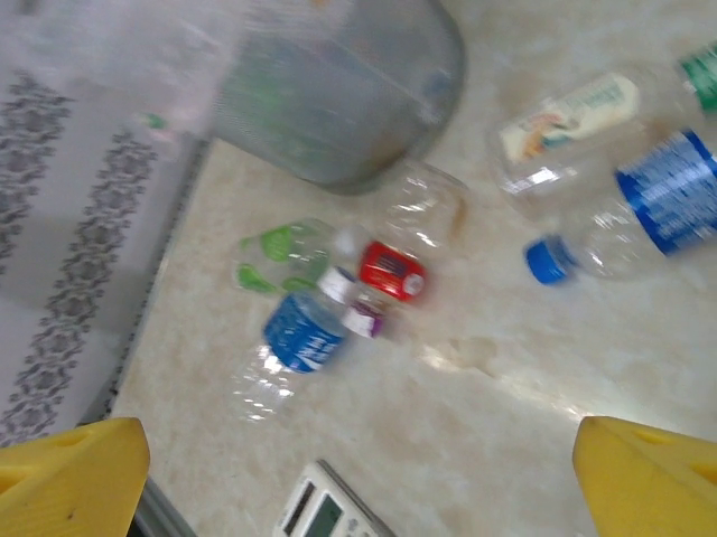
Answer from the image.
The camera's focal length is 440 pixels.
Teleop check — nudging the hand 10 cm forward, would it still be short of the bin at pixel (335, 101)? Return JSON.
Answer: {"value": true}
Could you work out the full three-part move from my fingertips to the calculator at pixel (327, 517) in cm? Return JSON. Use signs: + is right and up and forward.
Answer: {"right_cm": -2.5, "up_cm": -25.7, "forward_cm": 16.2}
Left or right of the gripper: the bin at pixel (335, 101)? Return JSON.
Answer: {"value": "left"}
